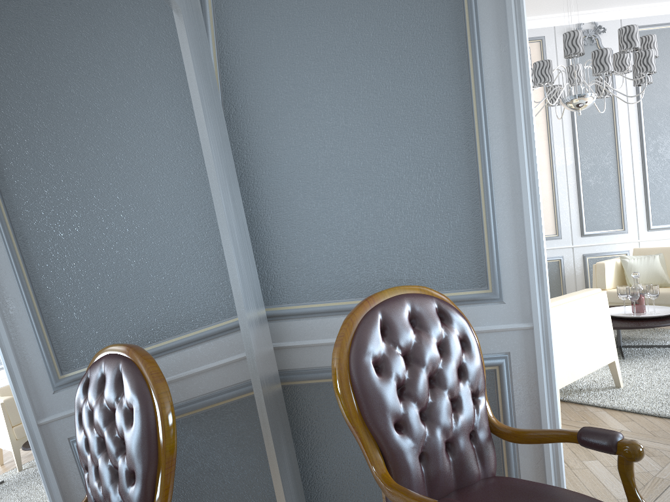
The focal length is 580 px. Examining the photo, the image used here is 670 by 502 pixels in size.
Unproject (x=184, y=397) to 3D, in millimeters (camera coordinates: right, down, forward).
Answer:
(-246, 257, 952)

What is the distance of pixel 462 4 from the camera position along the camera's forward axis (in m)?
1.71

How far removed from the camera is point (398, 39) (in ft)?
5.63

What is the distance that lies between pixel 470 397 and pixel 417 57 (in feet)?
3.21

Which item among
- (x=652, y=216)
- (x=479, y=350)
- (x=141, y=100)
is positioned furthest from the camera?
(x=652, y=216)

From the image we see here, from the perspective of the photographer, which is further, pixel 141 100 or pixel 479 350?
pixel 479 350

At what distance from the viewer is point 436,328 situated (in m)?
1.51

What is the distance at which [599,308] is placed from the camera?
3.06 meters

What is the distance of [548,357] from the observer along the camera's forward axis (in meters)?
1.72

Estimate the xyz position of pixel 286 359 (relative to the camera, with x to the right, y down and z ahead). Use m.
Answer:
(-0.15, 0.36, 1.76)

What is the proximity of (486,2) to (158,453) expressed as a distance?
1506 mm

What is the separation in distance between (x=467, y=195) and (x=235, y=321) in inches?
31.0

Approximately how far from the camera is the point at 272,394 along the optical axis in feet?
5.05

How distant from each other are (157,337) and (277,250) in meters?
0.87

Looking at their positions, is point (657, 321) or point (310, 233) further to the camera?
point (657, 321)

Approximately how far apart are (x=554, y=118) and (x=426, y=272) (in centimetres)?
411

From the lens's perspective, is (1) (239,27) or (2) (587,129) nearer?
(1) (239,27)

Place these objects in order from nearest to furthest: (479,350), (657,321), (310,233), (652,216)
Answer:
1. (479,350)
2. (310,233)
3. (657,321)
4. (652,216)

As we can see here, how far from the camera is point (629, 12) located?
17.0 ft

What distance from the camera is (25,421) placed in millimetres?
540

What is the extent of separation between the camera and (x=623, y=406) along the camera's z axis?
9.28 ft

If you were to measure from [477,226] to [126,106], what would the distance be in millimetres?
1090

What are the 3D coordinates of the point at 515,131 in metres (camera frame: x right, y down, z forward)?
(0.53, -0.32, 1.70)
